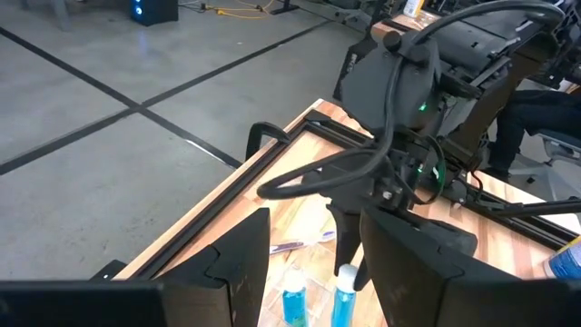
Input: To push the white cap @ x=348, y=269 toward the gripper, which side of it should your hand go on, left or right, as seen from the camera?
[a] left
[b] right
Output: [b] right
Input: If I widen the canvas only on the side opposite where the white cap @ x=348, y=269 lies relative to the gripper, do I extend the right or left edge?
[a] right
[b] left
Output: [b] left
